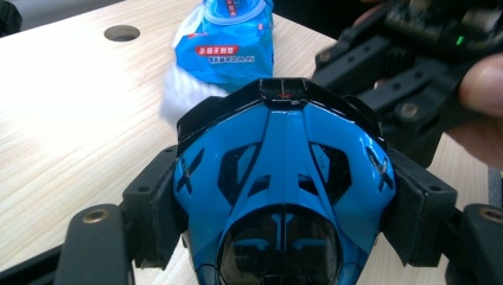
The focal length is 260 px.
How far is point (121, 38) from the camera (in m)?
0.373
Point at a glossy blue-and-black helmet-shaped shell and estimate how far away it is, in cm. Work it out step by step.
Pixel: (284, 178)
Edges: (172, 181), (394, 181)
Span in pixels = 394 - 172 = 222 px
True span ≈ 6.3 cm
Distance = focal length * true span / span in pixels = 260 * 6.3 / 222 = 7.4 cm
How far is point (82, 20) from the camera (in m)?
0.388
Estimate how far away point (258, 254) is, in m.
0.071
